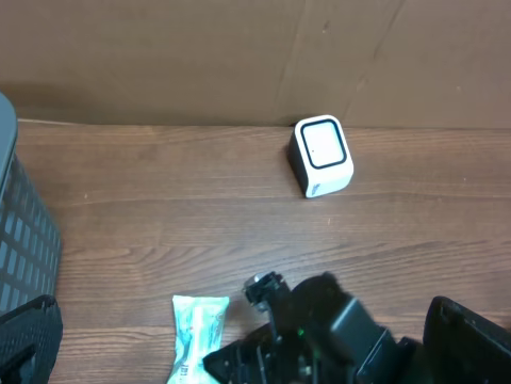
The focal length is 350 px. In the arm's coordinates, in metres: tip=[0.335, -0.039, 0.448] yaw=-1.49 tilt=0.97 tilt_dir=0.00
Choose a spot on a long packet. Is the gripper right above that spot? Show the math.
Long packet: at (198, 310)
Going straight down, the gripper lands at: (202, 370)
Gap right in the picture ~ -0.011 m
Gap up in the picture ~ 0.079 m
Picture right, in the arm's axes = (cos(yaw), sin(yaw)) = (cos(-1.49), sin(-1.49)) = (0.081, -0.997)
Picture up, in the arm's axes = (-sin(yaw), cos(yaw)) = (0.997, 0.081)
Move = gap right * picture right + gap up * picture up = -0.011 * (0.081, -0.997) + 0.079 * (0.997, 0.081) = (0.078, 0.017) m
Goal = tip + move = (0.335, -0.039) + (0.078, 0.017) = (0.413, -0.022) m
Distance to move = sqrt(0.078**2 + 0.017**2) = 0.080 m
Lined up (within 0.02 m)? 0.080 >= 0.02, so no
